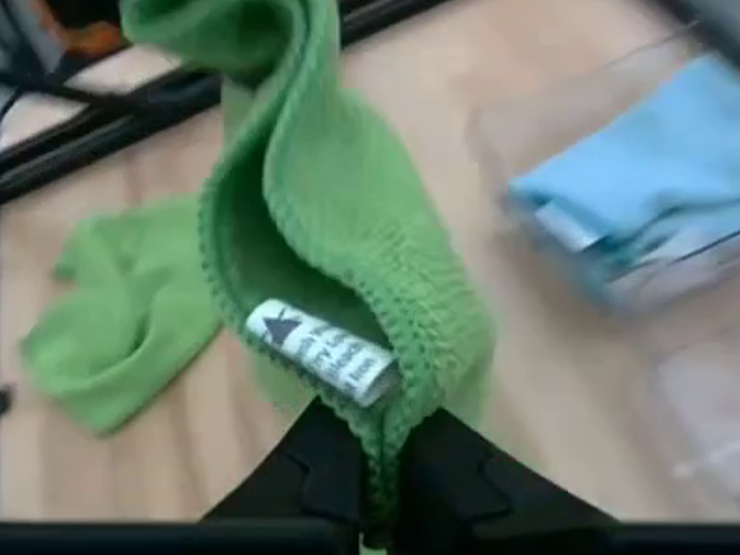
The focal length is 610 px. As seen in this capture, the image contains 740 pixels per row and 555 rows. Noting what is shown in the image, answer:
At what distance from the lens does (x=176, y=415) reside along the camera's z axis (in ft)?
1.590

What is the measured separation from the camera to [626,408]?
429 millimetres

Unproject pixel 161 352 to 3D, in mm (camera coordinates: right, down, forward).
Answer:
(-176, 63, 492)

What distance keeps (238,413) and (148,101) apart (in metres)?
0.386

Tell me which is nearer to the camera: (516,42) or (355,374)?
(355,374)

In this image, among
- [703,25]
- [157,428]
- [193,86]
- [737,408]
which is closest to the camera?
[737,408]

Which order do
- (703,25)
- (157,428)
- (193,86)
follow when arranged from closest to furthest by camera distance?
(157,428)
(703,25)
(193,86)

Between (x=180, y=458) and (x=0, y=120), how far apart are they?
1.830 ft

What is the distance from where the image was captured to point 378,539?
0.091 m

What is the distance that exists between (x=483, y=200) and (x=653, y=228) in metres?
0.157

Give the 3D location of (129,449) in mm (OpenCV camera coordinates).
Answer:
(-198, 142, 475)

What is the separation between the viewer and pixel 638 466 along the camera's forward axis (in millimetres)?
407

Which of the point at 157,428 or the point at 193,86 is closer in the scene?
the point at 157,428

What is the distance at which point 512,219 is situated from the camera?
0.528 meters

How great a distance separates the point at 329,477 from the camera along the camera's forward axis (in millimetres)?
66

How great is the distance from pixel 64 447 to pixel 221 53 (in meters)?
0.466

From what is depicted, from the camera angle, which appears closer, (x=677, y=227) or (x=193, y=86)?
(x=677, y=227)

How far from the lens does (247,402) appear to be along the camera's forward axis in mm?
480

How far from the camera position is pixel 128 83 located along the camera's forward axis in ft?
2.445

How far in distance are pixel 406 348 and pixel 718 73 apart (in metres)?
0.493

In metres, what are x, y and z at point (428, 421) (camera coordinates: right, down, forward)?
(0.008, 0.020, 0.084)

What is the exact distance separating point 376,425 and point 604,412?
38.4 centimetres

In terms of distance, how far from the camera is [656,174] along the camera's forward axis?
17.88 inches
